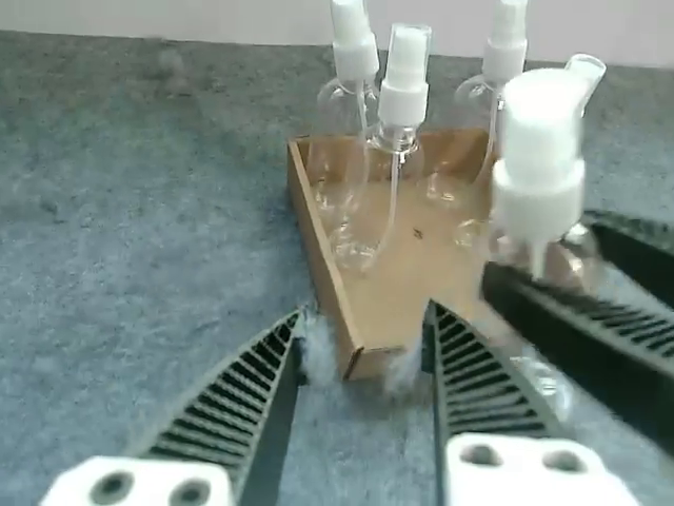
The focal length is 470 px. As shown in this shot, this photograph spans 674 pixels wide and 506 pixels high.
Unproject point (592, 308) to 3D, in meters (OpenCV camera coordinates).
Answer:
(0.061, 0.013, 0.114)

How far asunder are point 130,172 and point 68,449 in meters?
0.179

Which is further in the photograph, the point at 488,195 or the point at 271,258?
the point at 488,195

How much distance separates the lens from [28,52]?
1.248 feet

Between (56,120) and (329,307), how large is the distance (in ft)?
0.805

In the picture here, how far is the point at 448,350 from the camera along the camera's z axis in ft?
0.352

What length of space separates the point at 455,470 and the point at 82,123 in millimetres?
359

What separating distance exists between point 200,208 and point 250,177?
0.044m

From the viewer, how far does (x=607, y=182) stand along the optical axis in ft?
1.302

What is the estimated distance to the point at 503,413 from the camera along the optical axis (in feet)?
0.284

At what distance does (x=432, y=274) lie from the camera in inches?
12.26

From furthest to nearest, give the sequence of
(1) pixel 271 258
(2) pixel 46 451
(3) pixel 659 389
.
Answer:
(1) pixel 271 258 > (2) pixel 46 451 > (3) pixel 659 389

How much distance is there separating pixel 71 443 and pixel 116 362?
42 millimetres

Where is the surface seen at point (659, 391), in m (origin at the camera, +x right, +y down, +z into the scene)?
(0.066, 0.028, 0.097)

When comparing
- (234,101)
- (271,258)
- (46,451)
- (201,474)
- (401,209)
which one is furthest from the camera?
(234,101)

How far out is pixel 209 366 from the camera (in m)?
0.253

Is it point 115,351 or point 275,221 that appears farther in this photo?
point 275,221

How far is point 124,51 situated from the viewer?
39.9 cm

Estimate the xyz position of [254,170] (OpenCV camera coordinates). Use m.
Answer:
(-0.059, -0.059, 0.343)

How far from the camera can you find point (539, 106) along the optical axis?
11.3 centimetres

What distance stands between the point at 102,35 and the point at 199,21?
0.083 metres

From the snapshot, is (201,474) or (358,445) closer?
(201,474)

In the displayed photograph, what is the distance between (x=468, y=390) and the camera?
9.3 cm
